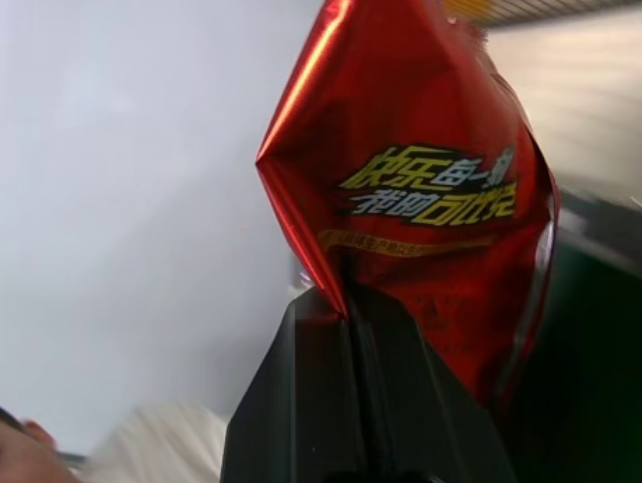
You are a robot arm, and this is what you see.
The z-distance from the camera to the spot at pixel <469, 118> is 0.09 m.
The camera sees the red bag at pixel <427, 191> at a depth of 0.09 m.
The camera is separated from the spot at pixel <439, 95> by 0.08 m.
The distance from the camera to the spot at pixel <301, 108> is 0.07 m.
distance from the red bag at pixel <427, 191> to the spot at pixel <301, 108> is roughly 0.03 m
